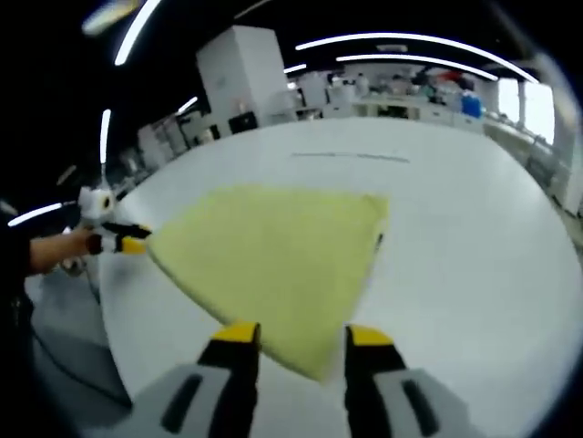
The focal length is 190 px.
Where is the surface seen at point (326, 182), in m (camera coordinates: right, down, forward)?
(0.048, -0.097, 0.321)

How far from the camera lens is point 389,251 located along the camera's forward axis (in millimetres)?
182

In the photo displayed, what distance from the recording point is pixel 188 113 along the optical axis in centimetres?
419.3

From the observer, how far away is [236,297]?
0.579 feet

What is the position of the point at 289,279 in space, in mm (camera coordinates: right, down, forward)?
(-9, 40, 181)

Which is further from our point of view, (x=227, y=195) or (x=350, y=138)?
(x=350, y=138)

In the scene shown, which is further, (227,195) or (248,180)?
(248,180)

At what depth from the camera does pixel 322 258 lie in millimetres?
190

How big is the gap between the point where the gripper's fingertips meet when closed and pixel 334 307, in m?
0.026

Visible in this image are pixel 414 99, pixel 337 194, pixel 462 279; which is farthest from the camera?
pixel 414 99

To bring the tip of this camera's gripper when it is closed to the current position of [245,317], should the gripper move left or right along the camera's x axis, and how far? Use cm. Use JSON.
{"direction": "left", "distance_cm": 5.9}

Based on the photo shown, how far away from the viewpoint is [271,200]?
301 mm

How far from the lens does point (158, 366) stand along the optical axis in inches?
4.91

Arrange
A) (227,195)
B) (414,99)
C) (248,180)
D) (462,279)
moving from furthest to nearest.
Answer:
1. (414,99)
2. (248,180)
3. (227,195)
4. (462,279)

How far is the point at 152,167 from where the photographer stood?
159.80 inches

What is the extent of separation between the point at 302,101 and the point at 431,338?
279.5 cm

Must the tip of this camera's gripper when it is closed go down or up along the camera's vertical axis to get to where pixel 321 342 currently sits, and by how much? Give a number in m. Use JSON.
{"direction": "down", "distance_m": 0.023}

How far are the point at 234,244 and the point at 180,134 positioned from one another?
6.306 meters

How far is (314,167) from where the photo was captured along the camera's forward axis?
0.381 meters

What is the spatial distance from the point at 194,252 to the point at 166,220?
21.9 cm

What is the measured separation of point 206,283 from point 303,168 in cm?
30.1

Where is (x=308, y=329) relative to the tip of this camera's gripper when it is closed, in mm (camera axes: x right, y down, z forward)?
(-4, 16, 11)

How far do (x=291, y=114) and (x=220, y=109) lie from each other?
3.803 ft

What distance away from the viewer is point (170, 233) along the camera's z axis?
12.38 inches

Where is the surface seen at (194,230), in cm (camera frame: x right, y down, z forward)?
(-17.9, -1.3, 29.5)

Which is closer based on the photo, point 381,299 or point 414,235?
point 381,299

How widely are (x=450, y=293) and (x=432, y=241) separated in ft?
0.221
